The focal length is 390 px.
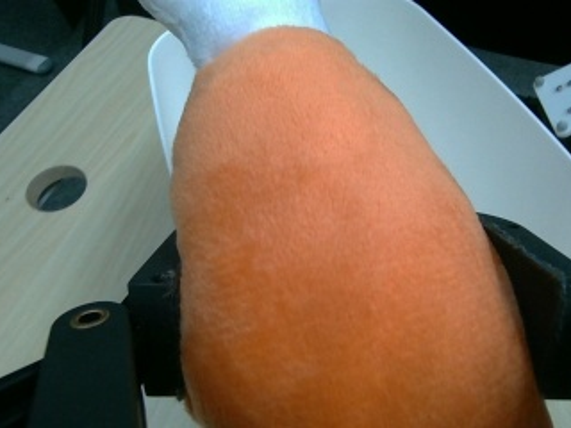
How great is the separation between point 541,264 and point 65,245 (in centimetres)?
34.2

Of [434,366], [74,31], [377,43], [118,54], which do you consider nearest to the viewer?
[434,366]

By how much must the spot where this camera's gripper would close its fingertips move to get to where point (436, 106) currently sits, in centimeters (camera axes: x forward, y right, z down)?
(15.2, 8.9, -8.3)

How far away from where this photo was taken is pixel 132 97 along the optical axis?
1.341 feet

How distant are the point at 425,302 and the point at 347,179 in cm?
2.4

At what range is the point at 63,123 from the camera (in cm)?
39.0

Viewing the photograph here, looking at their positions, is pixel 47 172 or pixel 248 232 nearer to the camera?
pixel 248 232

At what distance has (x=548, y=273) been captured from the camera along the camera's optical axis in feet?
0.216

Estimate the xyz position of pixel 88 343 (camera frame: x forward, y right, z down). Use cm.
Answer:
(6.3, -3.1, 2.0)

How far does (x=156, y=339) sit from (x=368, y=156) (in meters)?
0.051

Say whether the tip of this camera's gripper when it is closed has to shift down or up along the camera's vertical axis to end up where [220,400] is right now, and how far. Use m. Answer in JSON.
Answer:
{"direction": "down", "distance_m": 0.023}

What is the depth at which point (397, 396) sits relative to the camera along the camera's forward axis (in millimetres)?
59

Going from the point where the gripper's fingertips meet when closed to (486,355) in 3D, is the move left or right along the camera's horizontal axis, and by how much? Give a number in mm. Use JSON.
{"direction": "right", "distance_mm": 16}

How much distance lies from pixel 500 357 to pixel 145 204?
32.4cm

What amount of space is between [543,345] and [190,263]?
0.216 ft

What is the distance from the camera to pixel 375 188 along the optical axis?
6.7cm

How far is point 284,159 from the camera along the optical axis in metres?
0.067

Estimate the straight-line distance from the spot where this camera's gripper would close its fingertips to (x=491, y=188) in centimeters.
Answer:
17.0

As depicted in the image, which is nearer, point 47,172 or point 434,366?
point 434,366

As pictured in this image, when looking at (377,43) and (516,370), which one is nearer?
(516,370)

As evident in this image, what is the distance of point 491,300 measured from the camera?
6.8cm

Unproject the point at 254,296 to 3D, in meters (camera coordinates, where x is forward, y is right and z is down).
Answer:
(0.064, -0.005, 0.013)

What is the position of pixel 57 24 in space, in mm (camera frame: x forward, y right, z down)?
(1477, -834, -700)

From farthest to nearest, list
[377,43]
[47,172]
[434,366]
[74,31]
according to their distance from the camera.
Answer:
[74,31] > [47,172] > [377,43] > [434,366]

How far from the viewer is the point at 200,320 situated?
2.61 inches

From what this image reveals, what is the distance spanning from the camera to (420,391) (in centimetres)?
5.9

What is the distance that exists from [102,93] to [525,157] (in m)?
0.392
